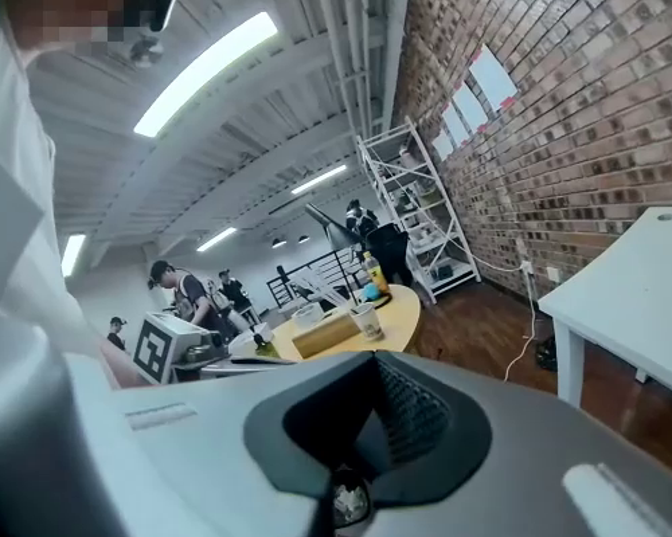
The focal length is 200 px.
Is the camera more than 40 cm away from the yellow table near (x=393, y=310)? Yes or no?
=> Yes.
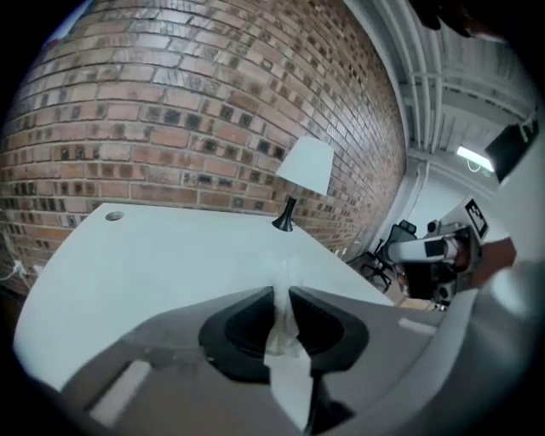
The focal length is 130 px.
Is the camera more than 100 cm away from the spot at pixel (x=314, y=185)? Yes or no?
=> No.
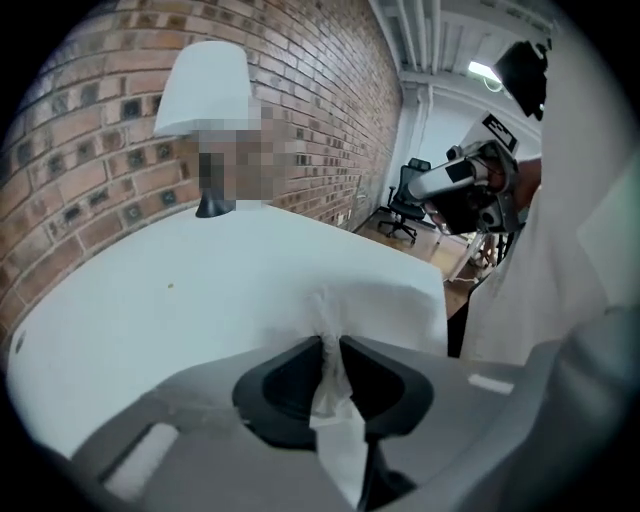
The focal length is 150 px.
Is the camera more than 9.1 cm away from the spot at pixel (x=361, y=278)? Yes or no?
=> Yes.
